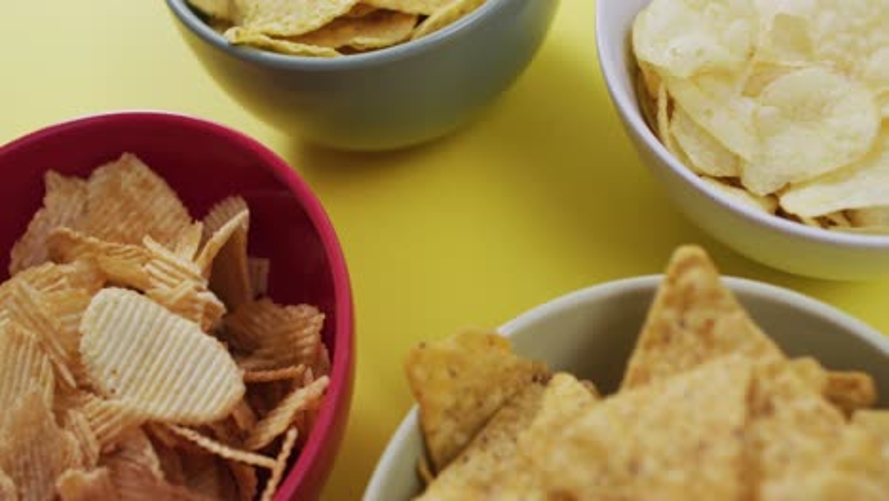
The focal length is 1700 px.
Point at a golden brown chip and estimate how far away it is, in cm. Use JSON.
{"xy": [694, 323], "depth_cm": 42.3}
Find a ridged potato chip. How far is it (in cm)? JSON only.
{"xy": [156, 359], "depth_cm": 48.0}
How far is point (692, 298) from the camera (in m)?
0.421
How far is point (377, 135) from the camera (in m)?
0.560
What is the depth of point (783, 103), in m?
0.523
